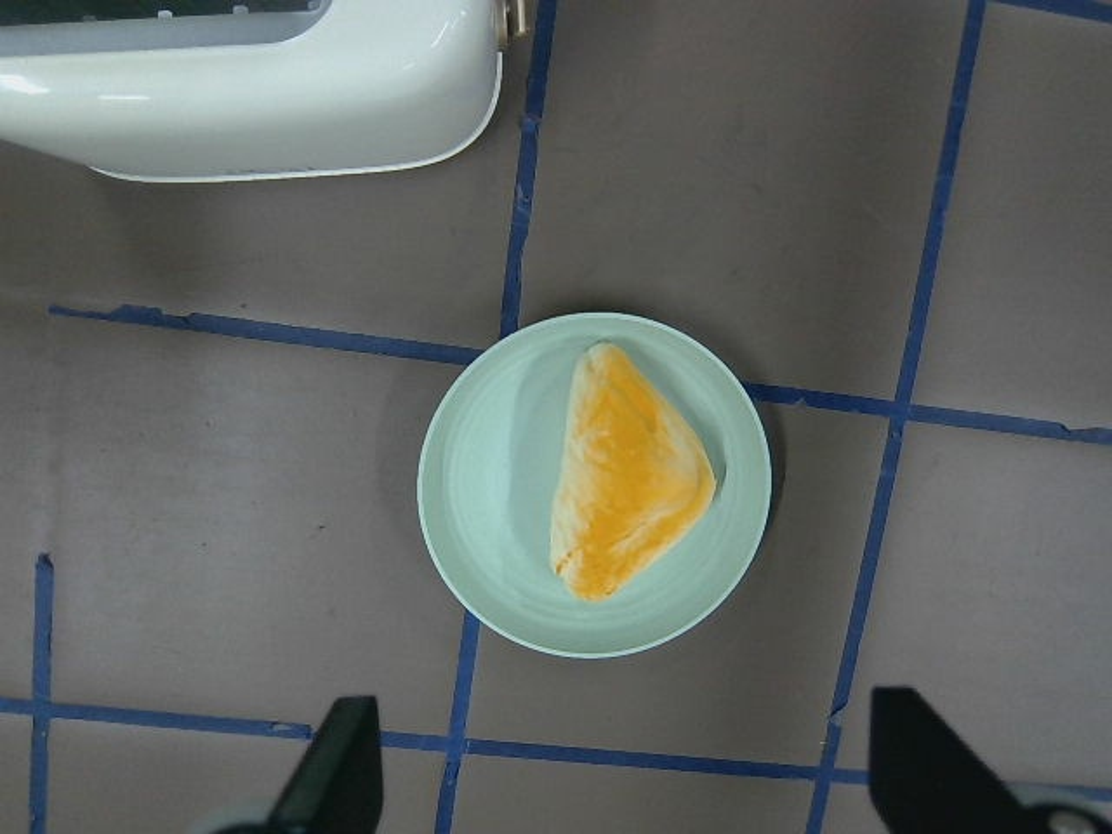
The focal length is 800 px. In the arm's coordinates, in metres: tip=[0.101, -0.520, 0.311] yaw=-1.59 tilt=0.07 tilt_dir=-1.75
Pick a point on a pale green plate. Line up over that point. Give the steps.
Pale green plate: pixel (489, 473)
Where the gripper would land: (548, 463)
Error right in the picture: about -0.034 m
Error up in the picture: about -0.005 m
Picture right, in the arm's axes = (cos(yaw), sin(yaw)) = (cos(-1.59), sin(-1.59)) = (-0.019, -1.000)
Picture up, in the arm's axes = (-sin(yaw), cos(yaw)) = (1.000, -0.019)
Move = error right * picture right + error up * picture up = -0.034 * (-0.019, -1.000) + (-0.005) * (1.000, -0.019) = (-0.004, 0.034) m
Target = tip + move = (0.101, -0.520) + (-0.004, 0.034) = (0.097, -0.486) m
Length of the move = sqrt((-0.004)^2 + 0.034^2) = 0.034 m
Lined up to begin with (within 0.02 m)? 0.034 >= 0.02, so no
